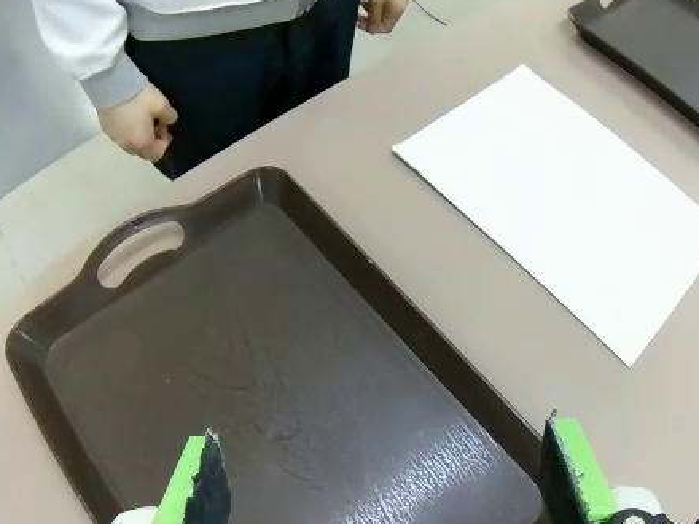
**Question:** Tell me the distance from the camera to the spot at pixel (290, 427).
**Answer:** 16.1 in

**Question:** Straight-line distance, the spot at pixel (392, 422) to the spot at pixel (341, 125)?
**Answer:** 11.8 in

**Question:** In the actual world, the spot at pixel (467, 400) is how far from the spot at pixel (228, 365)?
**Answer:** 7.3 in

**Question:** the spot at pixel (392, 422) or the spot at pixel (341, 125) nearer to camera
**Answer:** The spot at pixel (392, 422)

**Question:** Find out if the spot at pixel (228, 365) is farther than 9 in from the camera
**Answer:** Yes

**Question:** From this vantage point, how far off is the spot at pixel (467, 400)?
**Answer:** 16.5 in

